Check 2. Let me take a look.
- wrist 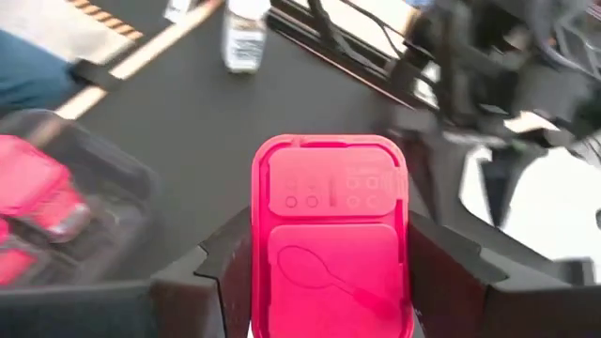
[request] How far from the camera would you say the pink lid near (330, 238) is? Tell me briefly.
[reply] Close to 8.6 centimetres.
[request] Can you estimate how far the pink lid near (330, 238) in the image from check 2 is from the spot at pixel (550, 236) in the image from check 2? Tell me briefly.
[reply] I'd say 51.4 centimetres.
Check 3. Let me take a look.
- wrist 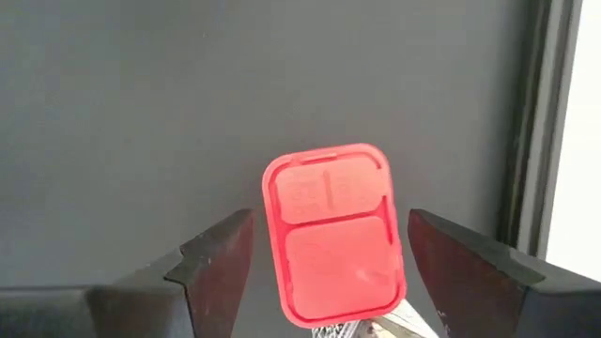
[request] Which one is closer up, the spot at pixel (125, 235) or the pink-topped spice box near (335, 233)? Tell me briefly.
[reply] The pink-topped spice box near (335, 233) is the nearer one.
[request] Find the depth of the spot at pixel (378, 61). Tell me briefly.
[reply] 19.5 centimetres or so.
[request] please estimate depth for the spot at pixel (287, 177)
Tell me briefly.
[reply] 11.1 centimetres.
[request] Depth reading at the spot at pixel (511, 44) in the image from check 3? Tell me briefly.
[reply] About 19.9 centimetres.
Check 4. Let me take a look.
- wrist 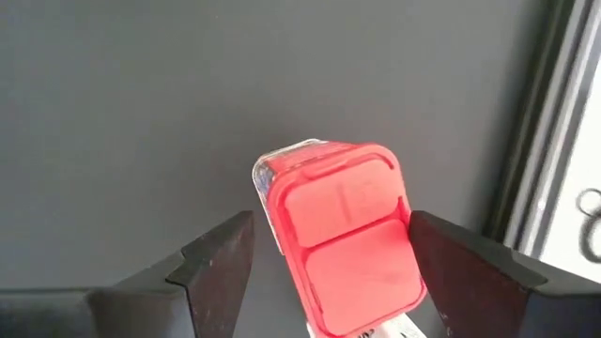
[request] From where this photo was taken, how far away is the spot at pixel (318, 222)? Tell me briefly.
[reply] Roughly 10.0 centimetres.
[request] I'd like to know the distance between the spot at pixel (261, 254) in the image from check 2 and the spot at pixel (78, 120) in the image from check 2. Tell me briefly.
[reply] I'd say 37.4 centimetres.
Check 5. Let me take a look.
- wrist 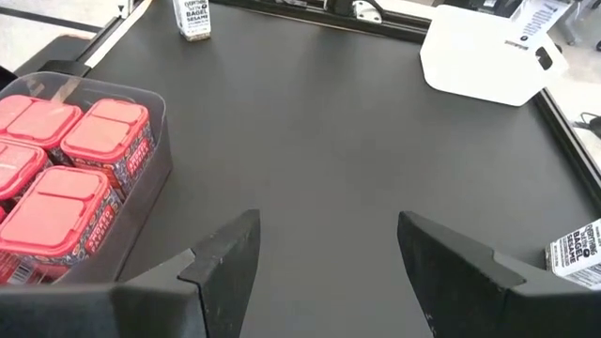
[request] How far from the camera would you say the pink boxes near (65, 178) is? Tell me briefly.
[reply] Roughly 22.2 centimetres from the viewpoint.
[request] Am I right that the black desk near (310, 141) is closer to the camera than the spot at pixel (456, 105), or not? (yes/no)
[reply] yes
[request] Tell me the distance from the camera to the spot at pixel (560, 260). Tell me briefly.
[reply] Looks like 31.9 centimetres.
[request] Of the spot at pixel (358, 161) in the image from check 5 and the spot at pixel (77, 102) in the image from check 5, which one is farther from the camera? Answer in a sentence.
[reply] It's the spot at pixel (358, 161) in the image from check 5.
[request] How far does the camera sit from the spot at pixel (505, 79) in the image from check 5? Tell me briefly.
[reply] 48.9 centimetres.
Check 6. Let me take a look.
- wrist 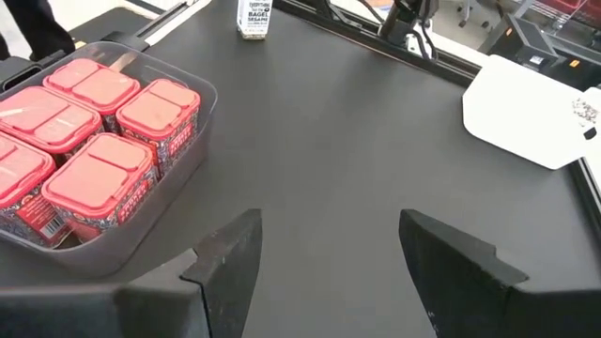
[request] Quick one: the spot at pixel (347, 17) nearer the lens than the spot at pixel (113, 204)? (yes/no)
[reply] no
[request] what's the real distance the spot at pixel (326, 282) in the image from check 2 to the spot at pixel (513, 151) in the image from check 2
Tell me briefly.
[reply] roughly 27.6 centimetres
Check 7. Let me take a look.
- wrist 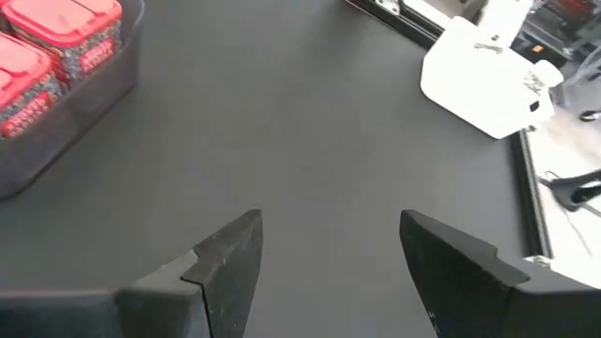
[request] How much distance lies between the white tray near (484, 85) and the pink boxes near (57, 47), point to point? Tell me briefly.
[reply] They're about 52.8 centimetres apart.
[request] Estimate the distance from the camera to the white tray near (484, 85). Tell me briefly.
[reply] 47.3 centimetres from the camera.
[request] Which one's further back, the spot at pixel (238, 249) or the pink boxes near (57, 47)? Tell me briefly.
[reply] The pink boxes near (57, 47) are the more distant one.
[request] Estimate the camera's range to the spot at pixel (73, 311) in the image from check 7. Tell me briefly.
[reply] Close to 3.6 centimetres.
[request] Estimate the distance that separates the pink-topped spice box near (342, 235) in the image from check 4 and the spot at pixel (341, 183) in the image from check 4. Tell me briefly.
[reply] Close to 1.8 centimetres.
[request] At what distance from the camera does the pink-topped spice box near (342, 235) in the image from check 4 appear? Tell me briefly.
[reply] Around 10.2 centimetres.
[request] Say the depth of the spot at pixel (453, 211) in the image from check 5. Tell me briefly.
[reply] Roughly 36.4 centimetres from the viewpoint.
